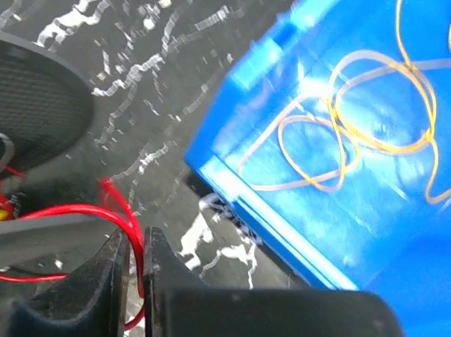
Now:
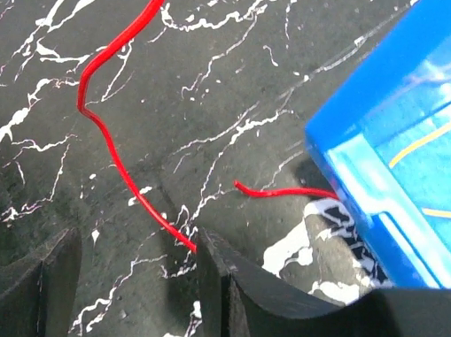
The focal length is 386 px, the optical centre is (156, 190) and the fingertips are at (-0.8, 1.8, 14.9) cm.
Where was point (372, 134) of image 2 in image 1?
[222, 151]
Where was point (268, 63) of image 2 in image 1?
[150, 112]
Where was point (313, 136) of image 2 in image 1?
[189, 160]
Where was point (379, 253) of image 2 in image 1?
[247, 222]
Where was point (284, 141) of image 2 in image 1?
[174, 163]
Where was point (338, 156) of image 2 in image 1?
[205, 170]
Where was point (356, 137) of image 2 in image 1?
[212, 157]
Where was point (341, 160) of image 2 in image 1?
[207, 172]
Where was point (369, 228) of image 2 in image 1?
[234, 208]
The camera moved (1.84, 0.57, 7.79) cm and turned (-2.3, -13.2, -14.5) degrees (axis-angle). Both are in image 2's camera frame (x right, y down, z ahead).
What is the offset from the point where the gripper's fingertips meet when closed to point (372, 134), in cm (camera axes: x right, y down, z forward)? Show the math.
Same point in image 1: (222, 151)
Lens distortion: small
Without the rotation = (222, 151) rotated by (2.3, 13.2, 14.5) degrees = (329, 163)
Parallax in x = 329 − 372 = -43 px
Pixels from centre = 329 − 156 = 173 px
Depth = (focal length × move right − pixels from centre × move ahead) ÷ parallax = (386 × 1.84 − 173 × 7.79) ÷ (-43) = (710.24 − 1347.67) ÷ (-43) = -637.43 ÷ (-43) = 14.8 cm
Right of the camera = (x − centre x) × depth ÷ focal length = (372 − 156) × 14.8 ÷ 386 = 8.3 cm
Down from the camera = (y − centre y) × depth ÷ focal length = (134 − 190) × 14.8 ÷ 386 = -2.1 cm
From the fingertips = (right, down, depth) − fingertips = (8.3, -2.1, 14.8) − (-0.8, 1.8, 14.9) = (9.1, -3.9, -0.1) cm
Is that point where the fingertips would close? no
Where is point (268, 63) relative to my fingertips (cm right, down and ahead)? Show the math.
Same point in image 1: (150, 112)
Lens distortion: small
Without the rotation = (150, 112) rotated by (2.3, 13.2, 14.5) degrees = (262, 106)
Parallax in y = 106 − 63 = 43 px
Pixels from centre = 106 − 190 = -84 px
Depth = (focal length × move down − pixels from centre × move ahead) ÷ parallax = (386 × 0.57 − (-84) × 7.79) ÷ 43 = (220.02 − (-654.36)) ÷ 43 = 874.38 ÷ 43 = 20.3 cm
Right of the camera = (x − centre x) × depth ÷ focal length = (268 − 156) × 20.3 ÷ 386 = 5.9 cm
Down from the camera = (y − centre y) × depth ÷ focal length = (63 − 190) × 20.3 ÷ 386 = -6.7 cm
From the fingertips = (right, down, depth) − fingertips = (5.9, -6.7, 20.3) − (-0.8, 1.8, 14.9) = (6.7, -8.5, 5.4) cm
Is that point where the fingertips would close? no
